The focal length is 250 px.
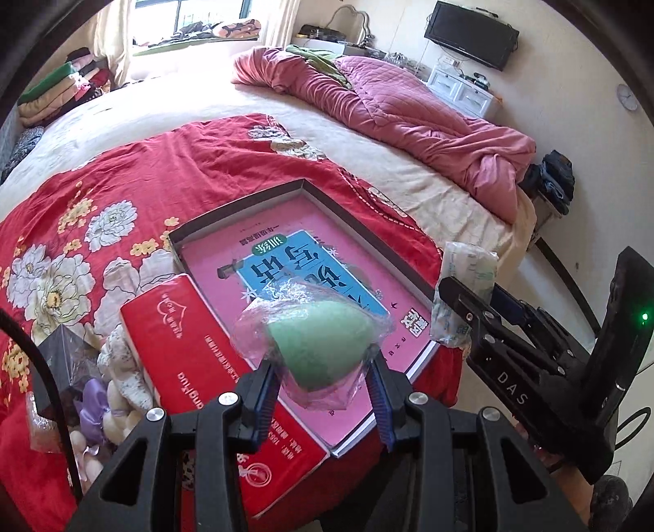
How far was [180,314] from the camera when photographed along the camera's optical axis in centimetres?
16.1

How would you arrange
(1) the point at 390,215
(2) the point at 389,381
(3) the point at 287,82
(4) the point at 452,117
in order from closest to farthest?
1. (2) the point at 389,381
2. (1) the point at 390,215
3. (4) the point at 452,117
4. (3) the point at 287,82

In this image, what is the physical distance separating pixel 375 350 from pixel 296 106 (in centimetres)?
86.2

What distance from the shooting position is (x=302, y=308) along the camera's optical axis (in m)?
0.11

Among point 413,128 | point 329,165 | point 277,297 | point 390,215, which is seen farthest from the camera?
point 413,128

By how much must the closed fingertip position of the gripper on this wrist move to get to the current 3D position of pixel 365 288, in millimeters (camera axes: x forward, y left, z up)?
(183, -51, 32)

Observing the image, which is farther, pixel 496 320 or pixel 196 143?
pixel 196 143

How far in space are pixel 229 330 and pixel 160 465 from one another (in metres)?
0.21

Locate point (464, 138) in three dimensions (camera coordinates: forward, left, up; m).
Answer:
(0.560, -0.411, 0.435)

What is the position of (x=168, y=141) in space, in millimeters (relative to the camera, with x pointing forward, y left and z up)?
(422, 357, 331)

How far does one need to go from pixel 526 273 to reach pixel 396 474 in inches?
73.88

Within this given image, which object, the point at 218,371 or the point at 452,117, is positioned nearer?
the point at 218,371

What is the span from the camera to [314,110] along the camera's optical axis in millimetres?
682

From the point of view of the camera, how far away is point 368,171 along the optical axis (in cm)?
49.3

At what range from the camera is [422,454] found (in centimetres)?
5.3

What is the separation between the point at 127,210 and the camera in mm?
303

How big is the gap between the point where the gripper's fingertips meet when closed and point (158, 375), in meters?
0.11

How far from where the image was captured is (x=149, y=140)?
1.389ft

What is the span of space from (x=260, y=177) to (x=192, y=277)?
0.725 feet

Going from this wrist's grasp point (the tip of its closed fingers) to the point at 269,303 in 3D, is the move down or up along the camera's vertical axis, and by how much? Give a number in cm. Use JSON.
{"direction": "up", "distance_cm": 2.7}

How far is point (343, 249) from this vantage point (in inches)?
13.48

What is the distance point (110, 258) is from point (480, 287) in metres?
0.42

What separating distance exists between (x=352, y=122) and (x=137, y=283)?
690 millimetres

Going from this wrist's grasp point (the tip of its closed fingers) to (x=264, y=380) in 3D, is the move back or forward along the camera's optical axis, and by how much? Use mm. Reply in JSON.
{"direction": "back", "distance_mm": 42}

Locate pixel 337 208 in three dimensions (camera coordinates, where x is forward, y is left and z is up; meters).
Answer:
(0.354, -0.019, 0.113)

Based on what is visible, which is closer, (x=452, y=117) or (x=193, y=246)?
(x=193, y=246)

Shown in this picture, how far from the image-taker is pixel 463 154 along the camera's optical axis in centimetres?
55.7
